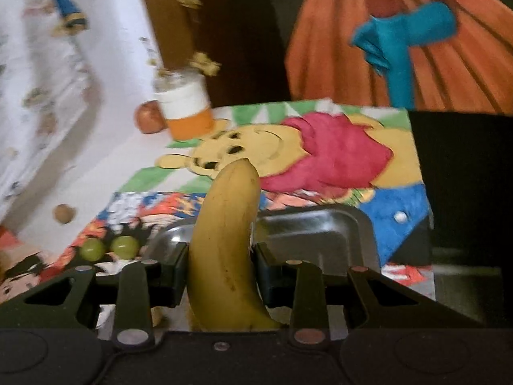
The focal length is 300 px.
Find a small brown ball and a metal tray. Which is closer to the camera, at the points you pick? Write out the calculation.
Small brown ball: at (149, 120), depth ≈ 53.5 cm
Metal tray: at (333, 236), depth ≈ 23.1 cm
Comparison: 23.1 < 53.5
Closer to the camera: metal tray
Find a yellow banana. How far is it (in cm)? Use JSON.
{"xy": [221, 286], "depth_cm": 10.8}
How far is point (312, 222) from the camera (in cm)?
24.5
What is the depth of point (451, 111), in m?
0.535
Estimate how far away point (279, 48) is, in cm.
64.7
